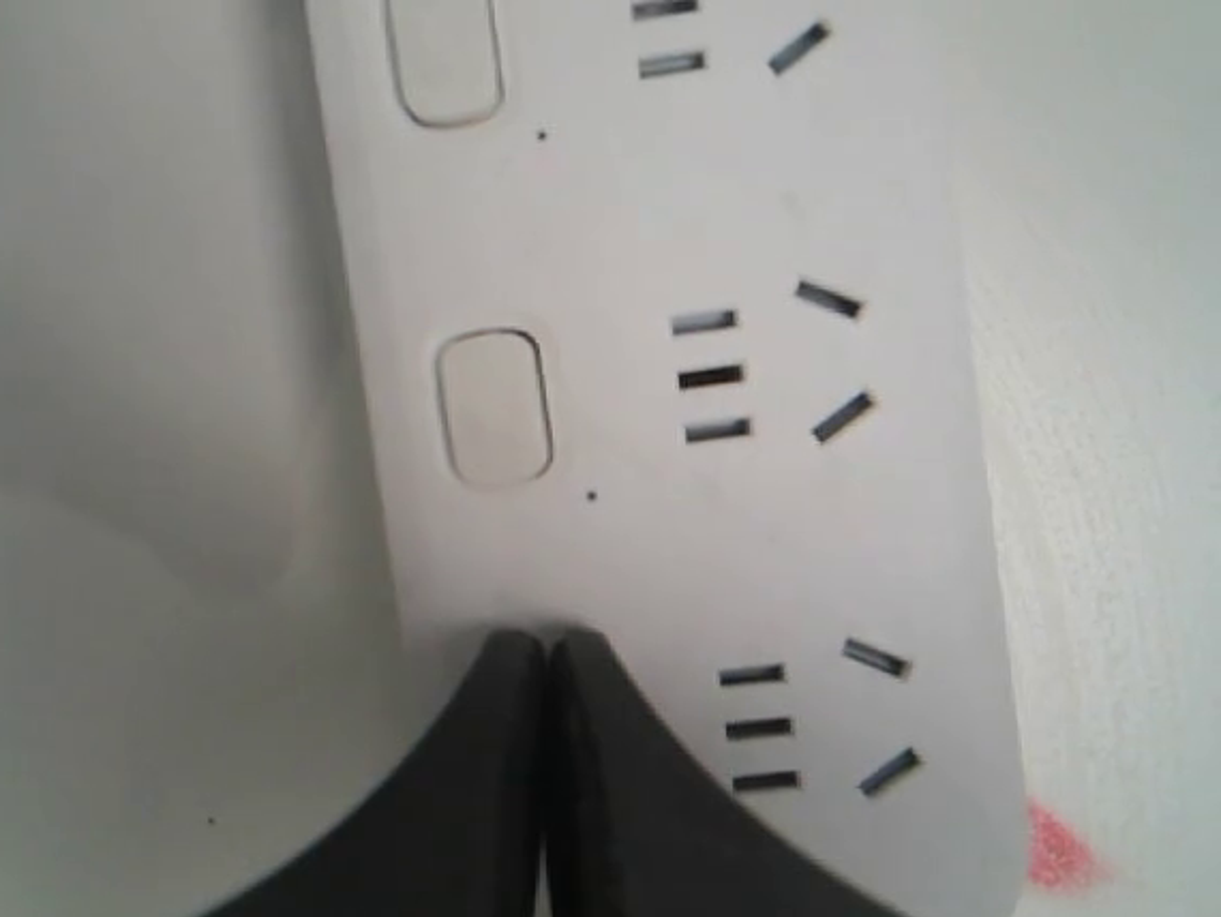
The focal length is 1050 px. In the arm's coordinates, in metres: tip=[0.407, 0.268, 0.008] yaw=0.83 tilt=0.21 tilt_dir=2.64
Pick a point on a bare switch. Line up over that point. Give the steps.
Bare switch: pixel (495, 408)
Going straight down, the gripper lands at: (551, 695)
Error right in the picture ≈ -0.008 m
Error up in the picture ≈ 0.040 m
Picture right, in the arm's axes = (cos(yaw), sin(yaw)) = (cos(0.83), sin(0.83)) = (0.675, 0.738)
Picture up, in the arm's axes = (-sin(yaw), cos(yaw)) = (-0.738, 0.675)
Move = error right × picture right + error up × picture up = -0.008 × (0.675, 0.738) + 0.040 × (-0.738, 0.675) = (-0.035, 0.021) m
New position = tip + move = (0.407, 0.268) + (-0.035, 0.021) = (0.372, 0.289) m
Length of the move = √((-0.035)² + 0.021²) = 0.041 m
Lined up already (within 0.02 m)? 0.041 ≥ 0.02, so no
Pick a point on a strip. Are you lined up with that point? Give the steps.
Strip: pixel (710, 517)
Going straight down, the gripper lands at: (551, 695)
Error right in the picture ≈ 0.018 m
Error up in the picture ≈ 0.028 m
Picture right, in the arm's axes = (cos(yaw), sin(yaw)) = (cos(0.83), sin(0.83)) = (0.675, 0.738)
Picture up, in the arm's axes = (-sin(yaw), cos(yaw)) = (-0.738, 0.675)
Move = error right × picture right + error up × picture up = 0.018 × (0.675, 0.738) + 0.028 × (-0.738, 0.675) = (-0.009, 0.032) m
New position = tip + move = (0.407, 0.268) + (-0.009, 0.032) = (0.398, 0.300) m
Length of the move = √((-0.009)² + 0.032²) = 0.033 m
Lined up (within 0.02 m)? 0.033 ≥ 0.02, so no
